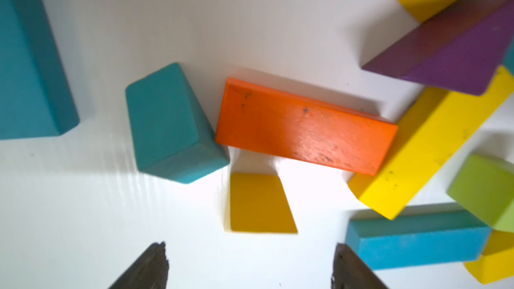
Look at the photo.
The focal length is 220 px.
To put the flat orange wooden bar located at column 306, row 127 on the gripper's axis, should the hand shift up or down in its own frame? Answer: In the gripper frame, the vertical direction toward the flat orange wooden bar located at column 306, row 127 is up.
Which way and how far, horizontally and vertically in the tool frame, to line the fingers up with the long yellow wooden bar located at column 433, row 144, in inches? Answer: To center the long yellow wooden bar located at column 433, row 144 on the tool axis, the gripper moves 3.8 inches to the right and 1.1 inches up.
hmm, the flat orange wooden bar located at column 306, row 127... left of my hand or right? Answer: right
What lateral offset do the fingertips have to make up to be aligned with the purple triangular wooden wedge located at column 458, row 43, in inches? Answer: From here, 3.1 inches to the right.
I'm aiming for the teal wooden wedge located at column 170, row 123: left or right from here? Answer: For the teal wooden wedge located at column 170, row 123, it's left.
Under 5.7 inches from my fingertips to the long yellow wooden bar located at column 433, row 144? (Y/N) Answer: Y
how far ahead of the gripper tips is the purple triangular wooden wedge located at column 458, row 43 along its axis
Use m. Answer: Around 0.028 meters forward.
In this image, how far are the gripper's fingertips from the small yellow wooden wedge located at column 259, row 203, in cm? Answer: Something like 2.2 centimeters.
